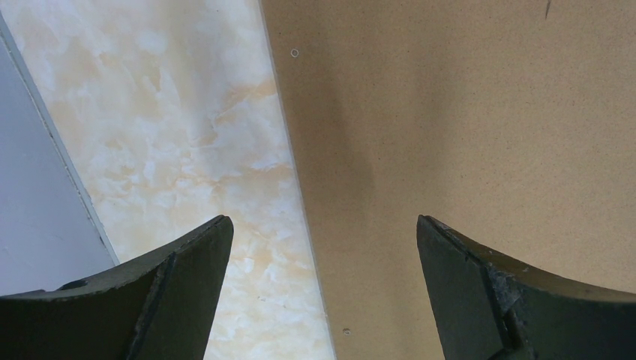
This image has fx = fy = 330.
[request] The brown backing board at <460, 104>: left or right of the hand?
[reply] right
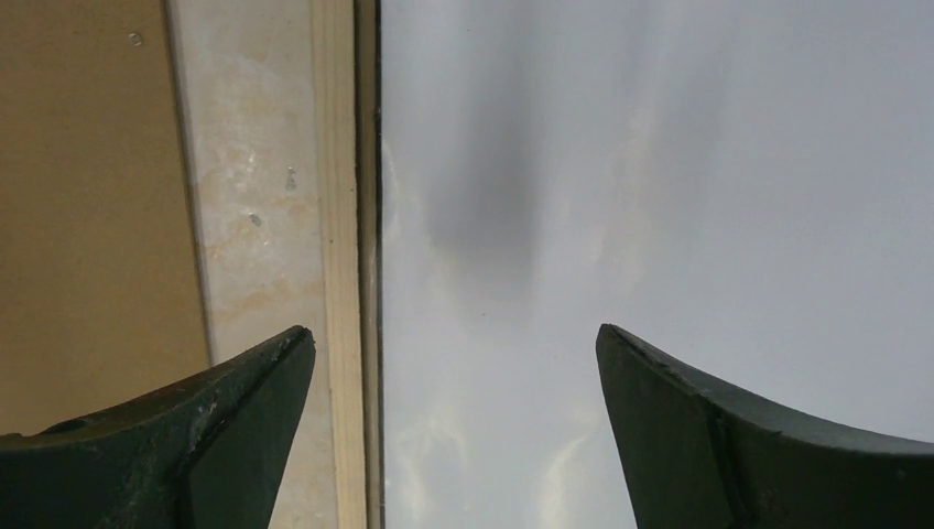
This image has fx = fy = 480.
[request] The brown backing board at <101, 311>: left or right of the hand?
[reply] left
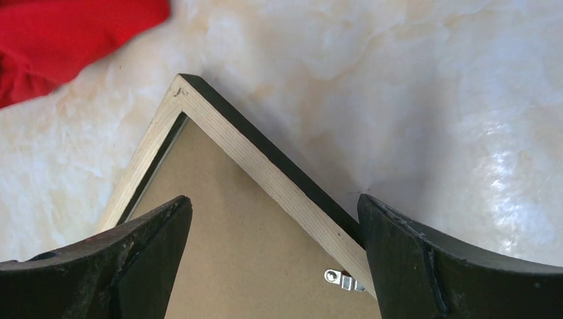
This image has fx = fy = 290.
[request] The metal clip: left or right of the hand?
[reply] right
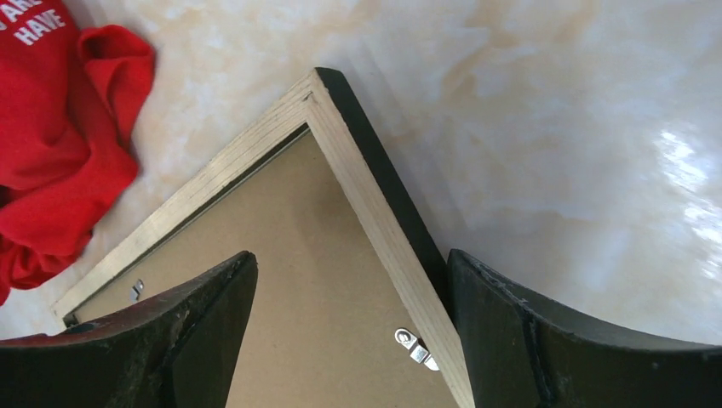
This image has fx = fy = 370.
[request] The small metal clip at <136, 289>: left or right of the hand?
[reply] left
